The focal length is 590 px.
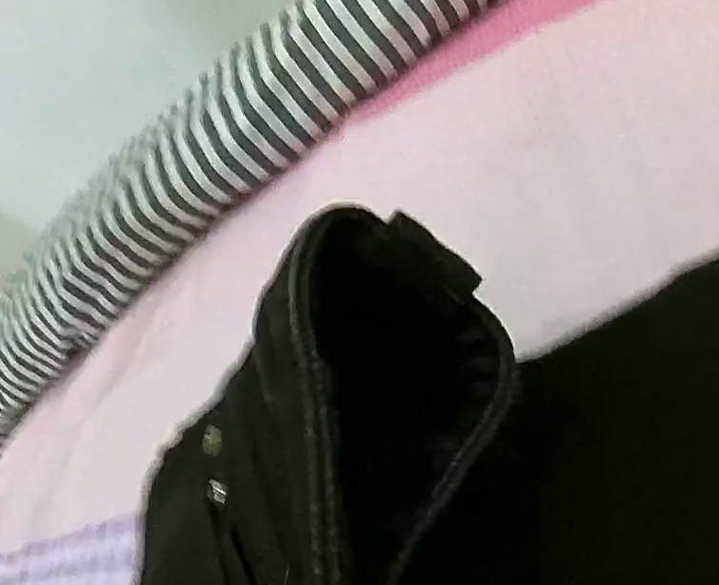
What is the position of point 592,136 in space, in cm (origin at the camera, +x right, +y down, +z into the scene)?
(10.6, -7.7, 25.2)

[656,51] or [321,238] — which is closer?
[321,238]

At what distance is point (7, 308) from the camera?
0.540 m

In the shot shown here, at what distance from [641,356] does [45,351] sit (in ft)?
1.796

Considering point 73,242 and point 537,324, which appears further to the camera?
point 73,242

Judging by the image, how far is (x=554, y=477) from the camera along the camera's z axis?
149mm

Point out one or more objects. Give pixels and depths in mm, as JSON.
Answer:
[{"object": "pants", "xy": [682, 546], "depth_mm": 117}]

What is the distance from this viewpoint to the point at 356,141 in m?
0.395

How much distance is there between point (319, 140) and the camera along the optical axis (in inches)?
17.11

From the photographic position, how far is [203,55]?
534mm

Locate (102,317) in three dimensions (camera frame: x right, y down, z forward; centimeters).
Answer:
(-24.2, 1.5, 51.9)

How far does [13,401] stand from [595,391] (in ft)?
2.043

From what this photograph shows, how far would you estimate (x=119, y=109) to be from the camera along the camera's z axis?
573mm

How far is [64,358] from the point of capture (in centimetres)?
54.5

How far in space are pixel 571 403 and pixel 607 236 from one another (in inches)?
3.48

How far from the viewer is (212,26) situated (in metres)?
0.512

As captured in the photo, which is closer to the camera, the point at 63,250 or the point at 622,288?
the point at 622,288

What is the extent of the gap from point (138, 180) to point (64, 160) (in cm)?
23.4
